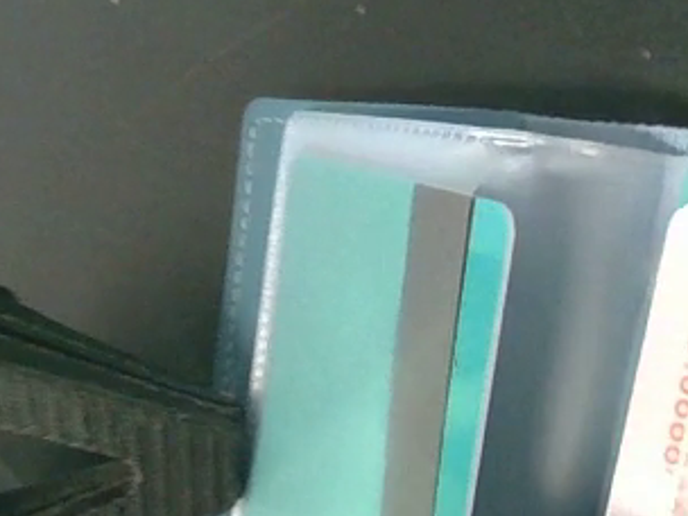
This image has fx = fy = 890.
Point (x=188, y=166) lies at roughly 17.0cm from the camera.
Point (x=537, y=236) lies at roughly 8.9cm from the camera.
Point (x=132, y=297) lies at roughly 17.7cm from the camera.
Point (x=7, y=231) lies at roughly 22.0cm from the camera.
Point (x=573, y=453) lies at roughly 9.1cm from the camera.
